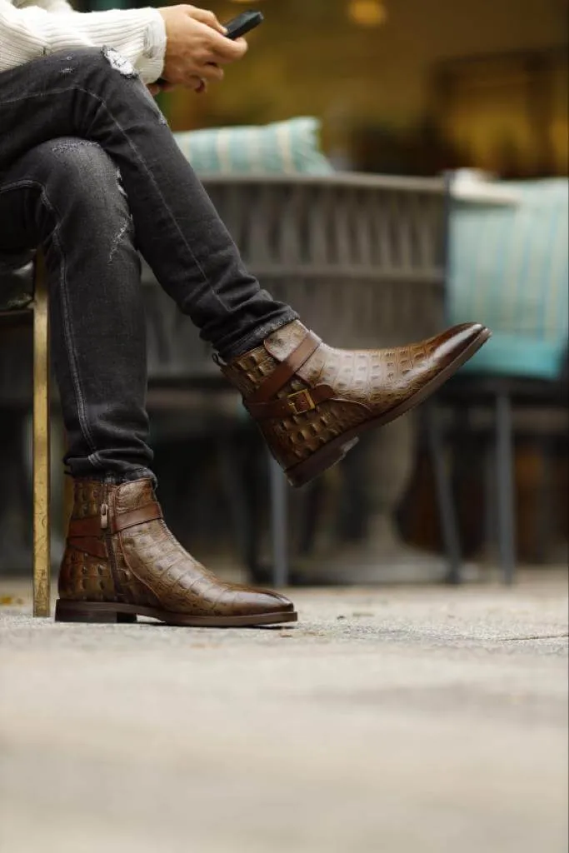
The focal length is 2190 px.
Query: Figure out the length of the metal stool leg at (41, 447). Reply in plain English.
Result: In real life, the metal stool leg at (41, 447) is about 0.48 metres long.
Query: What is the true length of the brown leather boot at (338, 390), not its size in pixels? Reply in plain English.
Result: The maximum extent of the brown leather boot at (338, 390) is roughly 0.31 metres.
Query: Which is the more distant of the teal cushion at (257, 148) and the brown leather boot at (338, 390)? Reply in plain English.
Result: For the teal cushion at (257, 148) versus the brown leather boot at (338, 390), the deeper object is the teal cushion.
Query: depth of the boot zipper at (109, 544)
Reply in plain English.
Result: The boot zipper at (109, 544) is at a depth of 2.68 metres.
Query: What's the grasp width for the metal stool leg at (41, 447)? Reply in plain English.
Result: The span of the metal stool leg at (41, 447) from edge to edge is 0.02 metres.
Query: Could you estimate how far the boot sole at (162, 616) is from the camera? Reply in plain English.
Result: The boot sole at (162, 616) sits 2.65 metres from the camera.
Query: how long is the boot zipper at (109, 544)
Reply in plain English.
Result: Measured end to end, the boot zipper at (109, 544) is approximately 0.14 metres.
